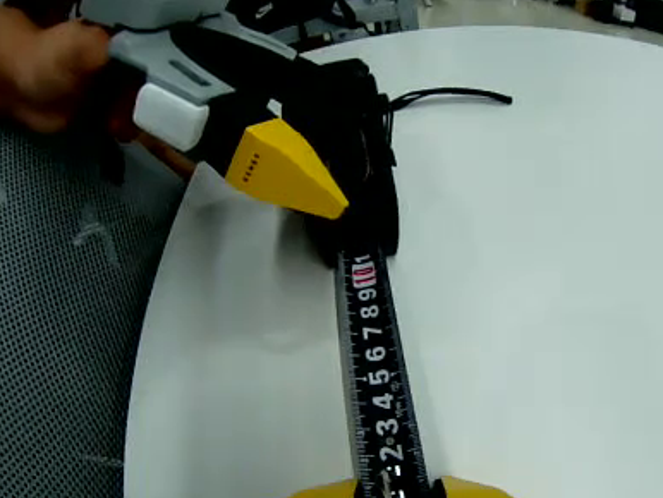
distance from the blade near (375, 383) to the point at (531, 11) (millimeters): 4188
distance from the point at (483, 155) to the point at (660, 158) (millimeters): 152
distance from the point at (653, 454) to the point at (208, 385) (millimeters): 208
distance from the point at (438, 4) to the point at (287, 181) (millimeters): 4162
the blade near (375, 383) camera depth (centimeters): 12.8
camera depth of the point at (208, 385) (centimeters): 16.5
